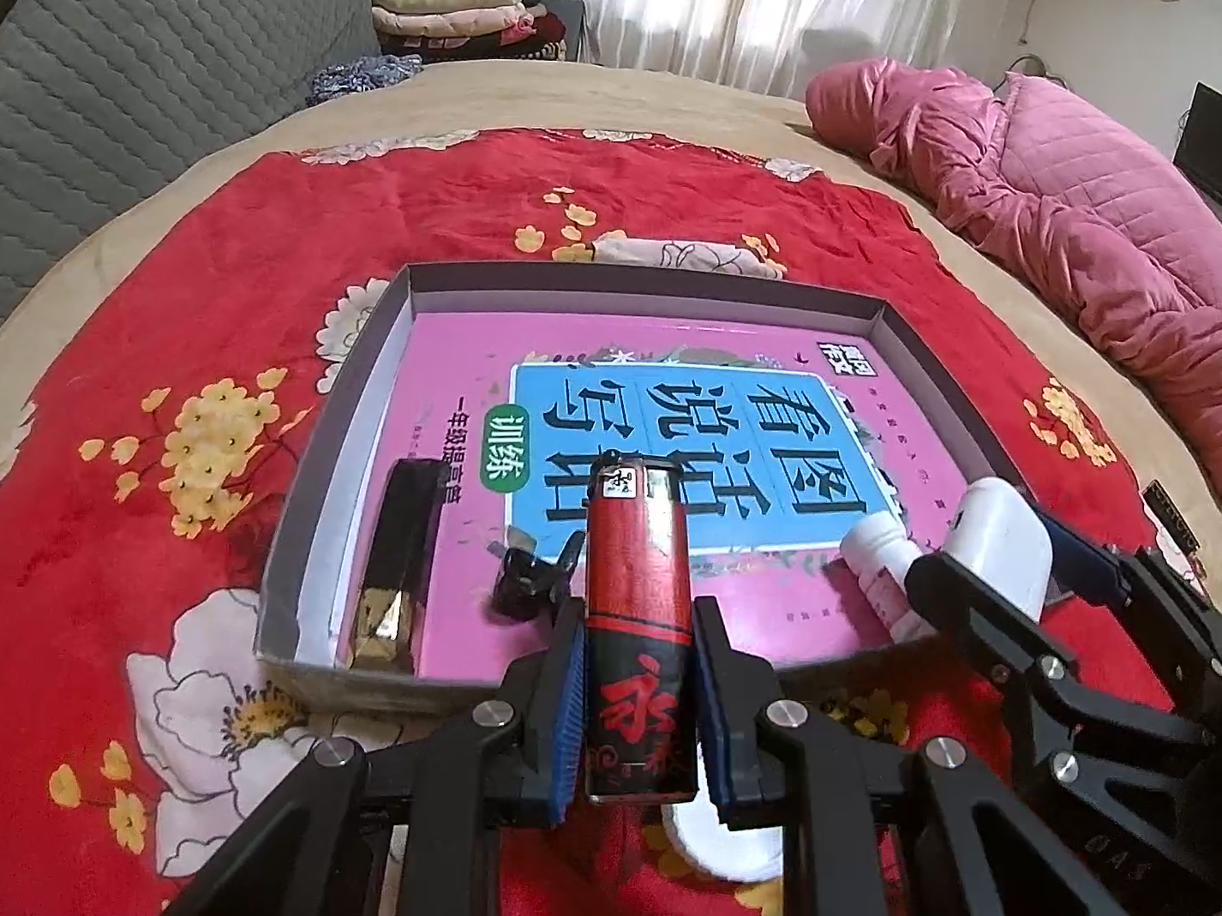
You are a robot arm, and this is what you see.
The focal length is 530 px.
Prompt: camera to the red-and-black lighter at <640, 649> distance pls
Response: That's 10.2 cm.

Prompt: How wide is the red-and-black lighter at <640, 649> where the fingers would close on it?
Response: I'd estimate 2.2 cm.

